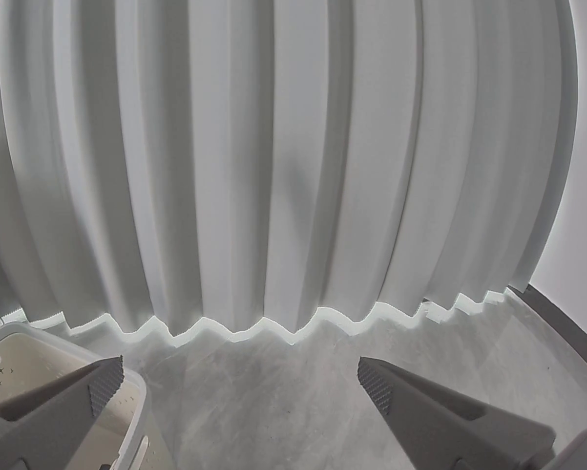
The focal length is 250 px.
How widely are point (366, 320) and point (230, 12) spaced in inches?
40.91

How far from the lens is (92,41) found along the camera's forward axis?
37.4cm

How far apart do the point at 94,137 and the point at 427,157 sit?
36.34 inches

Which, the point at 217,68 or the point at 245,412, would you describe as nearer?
the point at 217,68

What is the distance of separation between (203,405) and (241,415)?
0.107 meters

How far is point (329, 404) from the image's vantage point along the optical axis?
629 mm

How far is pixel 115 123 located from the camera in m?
0.503

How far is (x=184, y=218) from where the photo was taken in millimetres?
643

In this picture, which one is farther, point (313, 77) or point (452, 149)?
point (452, 149)

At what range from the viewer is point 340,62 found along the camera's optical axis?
1.791 ft

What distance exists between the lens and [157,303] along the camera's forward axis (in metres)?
0.734

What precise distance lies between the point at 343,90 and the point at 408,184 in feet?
1.189

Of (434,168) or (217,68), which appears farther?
(434,168)

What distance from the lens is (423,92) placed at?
0.665 meters

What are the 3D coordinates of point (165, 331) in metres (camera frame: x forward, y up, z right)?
(0.780, -0.343, -0.433)

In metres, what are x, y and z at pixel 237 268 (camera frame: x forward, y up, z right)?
(0.705, -0.097, -0.156)

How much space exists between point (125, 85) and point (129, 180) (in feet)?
0.817

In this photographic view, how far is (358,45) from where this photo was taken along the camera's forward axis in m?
0.566

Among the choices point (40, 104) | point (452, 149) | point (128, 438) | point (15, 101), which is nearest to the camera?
point (128, 438)

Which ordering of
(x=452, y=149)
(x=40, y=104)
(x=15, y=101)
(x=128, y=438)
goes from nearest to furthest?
(x=128, y=438) < (x=15, y=101) < (x=40, y=104) < (x=452, y=149)

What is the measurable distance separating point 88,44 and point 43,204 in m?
0.461

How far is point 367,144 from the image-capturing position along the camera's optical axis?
2.203 feet

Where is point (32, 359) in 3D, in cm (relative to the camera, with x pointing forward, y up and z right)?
(31.5, -27.0, -51.8)
